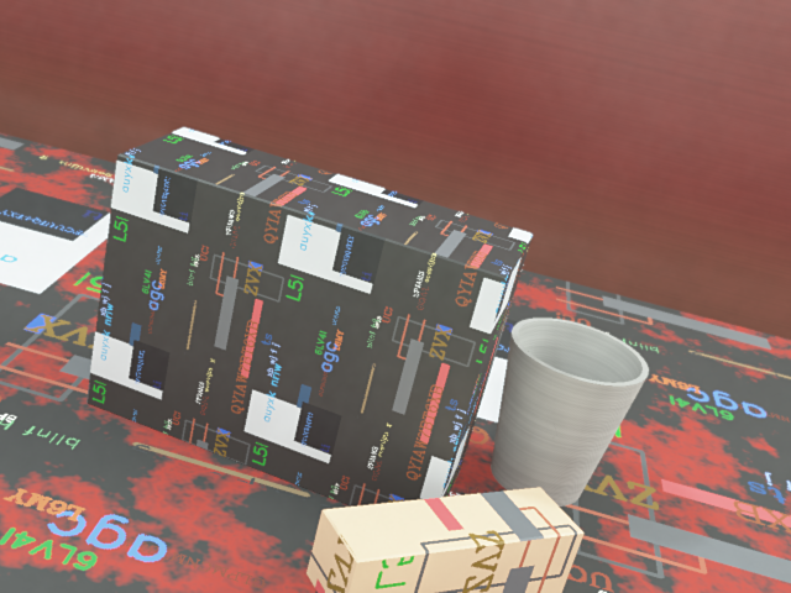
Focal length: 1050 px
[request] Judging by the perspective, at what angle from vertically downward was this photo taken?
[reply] 67 deg.
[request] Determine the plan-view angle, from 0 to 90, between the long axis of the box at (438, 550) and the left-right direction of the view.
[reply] 28 deg.
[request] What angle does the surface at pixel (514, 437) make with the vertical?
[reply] 8 deg.
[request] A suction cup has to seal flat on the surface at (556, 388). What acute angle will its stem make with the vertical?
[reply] 82 deg.
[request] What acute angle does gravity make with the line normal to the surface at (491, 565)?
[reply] 90 deg.
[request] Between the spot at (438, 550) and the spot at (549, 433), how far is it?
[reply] 116 mm.
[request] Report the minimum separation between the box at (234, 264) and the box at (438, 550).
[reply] 14 mm.
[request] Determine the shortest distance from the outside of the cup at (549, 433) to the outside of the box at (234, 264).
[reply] 7 mm.
